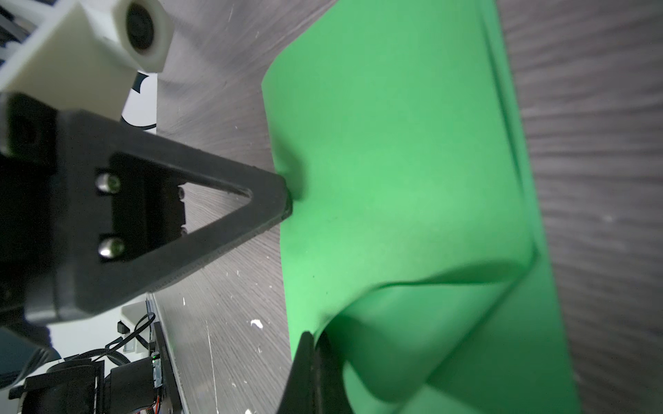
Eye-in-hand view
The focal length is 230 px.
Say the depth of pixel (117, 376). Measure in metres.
0.323 m

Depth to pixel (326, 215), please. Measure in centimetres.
9.2 cm

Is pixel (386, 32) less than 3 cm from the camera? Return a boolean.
false

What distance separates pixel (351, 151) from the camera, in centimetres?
8.0 cm

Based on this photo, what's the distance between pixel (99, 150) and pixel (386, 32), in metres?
0.102 m

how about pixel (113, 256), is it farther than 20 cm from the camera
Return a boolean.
false

